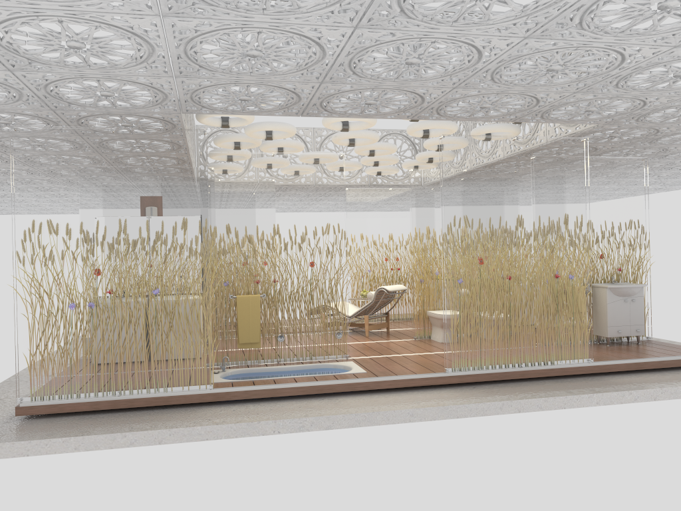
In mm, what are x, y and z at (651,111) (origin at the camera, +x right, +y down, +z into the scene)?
(3367, -1559, 6387)

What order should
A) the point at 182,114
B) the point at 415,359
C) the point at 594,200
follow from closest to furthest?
1. the point at 182,114
2. the point at 415,359
3. the point at 594,200

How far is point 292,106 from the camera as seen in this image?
5815 mm

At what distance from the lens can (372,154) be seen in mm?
10003

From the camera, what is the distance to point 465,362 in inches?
255

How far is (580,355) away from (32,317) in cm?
582

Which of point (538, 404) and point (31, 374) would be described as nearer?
point (31, 374)

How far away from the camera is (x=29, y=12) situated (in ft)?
11.4

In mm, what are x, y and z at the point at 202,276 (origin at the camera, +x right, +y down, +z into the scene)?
(-1378, 209, 5888)

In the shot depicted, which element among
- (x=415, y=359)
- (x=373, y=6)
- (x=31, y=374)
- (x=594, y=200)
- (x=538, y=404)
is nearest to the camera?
(x=373, y=6)

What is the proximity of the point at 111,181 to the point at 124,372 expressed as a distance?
1.85 meters

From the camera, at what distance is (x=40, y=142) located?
5578mm

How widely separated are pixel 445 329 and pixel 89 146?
4.11m

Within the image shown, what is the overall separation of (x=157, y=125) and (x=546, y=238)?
14.9 ft

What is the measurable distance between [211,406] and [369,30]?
3918mm

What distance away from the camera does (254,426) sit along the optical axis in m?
5.32

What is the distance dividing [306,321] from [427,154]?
4.41 m

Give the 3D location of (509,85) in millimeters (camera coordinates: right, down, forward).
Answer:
(1501, -1513, 5252)

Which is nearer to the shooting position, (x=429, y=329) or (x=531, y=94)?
(x=531, y=94)

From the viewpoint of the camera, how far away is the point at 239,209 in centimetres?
720

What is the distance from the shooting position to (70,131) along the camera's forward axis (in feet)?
18.5

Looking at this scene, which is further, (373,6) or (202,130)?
(202,130)

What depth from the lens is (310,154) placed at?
739 centimetres
